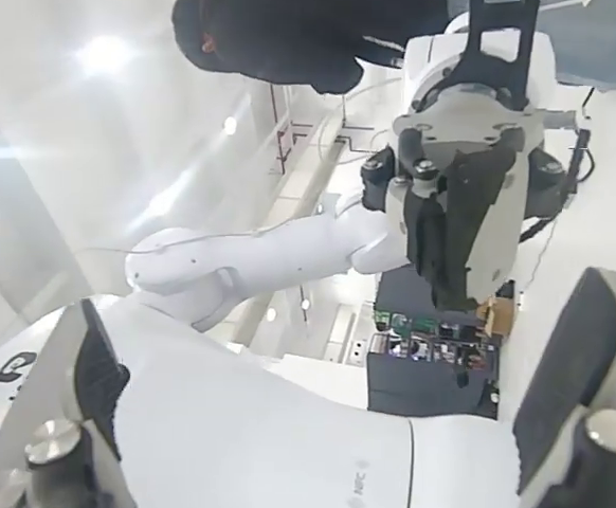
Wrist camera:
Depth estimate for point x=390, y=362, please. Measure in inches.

178.0in

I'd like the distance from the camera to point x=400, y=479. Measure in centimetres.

36.5cm

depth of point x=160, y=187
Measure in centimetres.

532.0cm

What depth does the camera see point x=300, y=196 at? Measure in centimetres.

697.6cm

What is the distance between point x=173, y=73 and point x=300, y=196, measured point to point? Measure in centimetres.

249.6cm

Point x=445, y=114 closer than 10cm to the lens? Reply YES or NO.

NO

